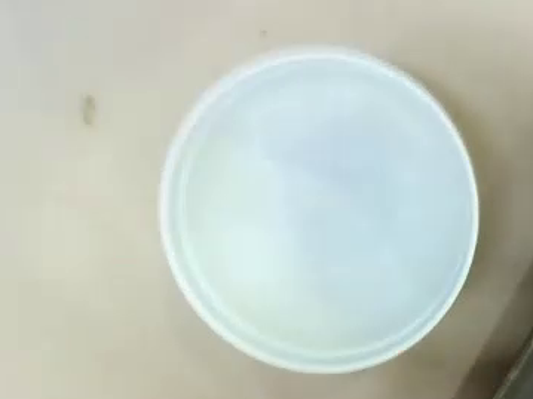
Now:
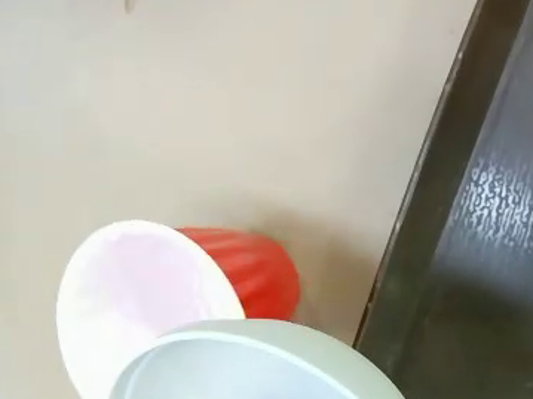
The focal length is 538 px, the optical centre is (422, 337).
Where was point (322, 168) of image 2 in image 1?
[347, 387]
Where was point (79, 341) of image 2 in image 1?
out of view
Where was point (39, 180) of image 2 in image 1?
out of view
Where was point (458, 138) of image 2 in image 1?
[505, 393]
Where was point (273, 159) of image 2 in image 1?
[289, 366]
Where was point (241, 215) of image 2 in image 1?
out of view
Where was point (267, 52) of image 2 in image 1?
[283, 238]
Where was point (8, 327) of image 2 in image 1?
out of view
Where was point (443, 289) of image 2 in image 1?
out of view
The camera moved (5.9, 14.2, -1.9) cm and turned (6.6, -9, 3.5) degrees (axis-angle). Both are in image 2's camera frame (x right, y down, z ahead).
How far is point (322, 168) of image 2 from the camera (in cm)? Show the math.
Same point in image 1: (347, 387)
Lens distortion: too large to triangulate
Depth by eye ≈ 26.8 cm
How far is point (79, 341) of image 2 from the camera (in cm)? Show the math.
Same point in image 1: out of view, so can't triangulate
Depth by eye ≈ 20.5 cm
